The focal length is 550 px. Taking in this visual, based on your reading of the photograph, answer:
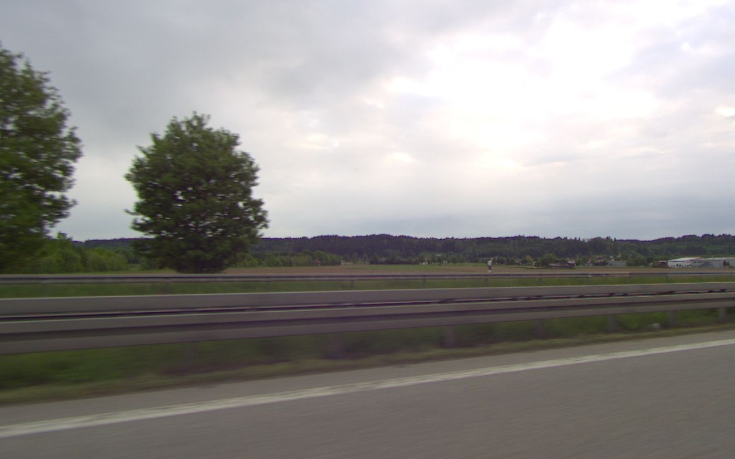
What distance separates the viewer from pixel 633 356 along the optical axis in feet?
26.1

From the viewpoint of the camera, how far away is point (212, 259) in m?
27.4

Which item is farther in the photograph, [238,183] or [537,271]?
[537,271]

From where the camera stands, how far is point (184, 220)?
85.5 ft

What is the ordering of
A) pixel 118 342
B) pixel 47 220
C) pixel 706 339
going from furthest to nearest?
pixel 47 220, pixel 706 339, pixel 118 342

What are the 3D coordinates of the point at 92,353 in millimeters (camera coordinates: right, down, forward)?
(-3239, 1415, 6506)

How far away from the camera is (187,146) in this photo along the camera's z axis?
2651 centimetres

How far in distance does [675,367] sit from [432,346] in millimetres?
3273

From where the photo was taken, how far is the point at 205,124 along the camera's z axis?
28309mm

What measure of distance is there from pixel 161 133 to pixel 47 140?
16.1ft

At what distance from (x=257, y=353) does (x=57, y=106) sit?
23.4 meters

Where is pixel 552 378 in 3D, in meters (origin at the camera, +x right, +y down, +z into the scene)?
(2.19, 1.70, 6.35)

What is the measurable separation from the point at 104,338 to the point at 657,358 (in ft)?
23.8

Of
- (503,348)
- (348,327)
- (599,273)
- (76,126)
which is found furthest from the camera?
(599,273)

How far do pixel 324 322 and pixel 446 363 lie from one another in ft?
5.53

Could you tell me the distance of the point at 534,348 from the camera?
8.33 metres

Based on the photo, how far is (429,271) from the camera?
2699 centimetres

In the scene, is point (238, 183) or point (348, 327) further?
point (238, 183)

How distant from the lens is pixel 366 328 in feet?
24.7

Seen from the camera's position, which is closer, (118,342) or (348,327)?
(118,342)

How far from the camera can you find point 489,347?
816cm

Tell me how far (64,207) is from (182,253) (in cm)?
656

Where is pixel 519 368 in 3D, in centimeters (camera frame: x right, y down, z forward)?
(192, 169, 683)
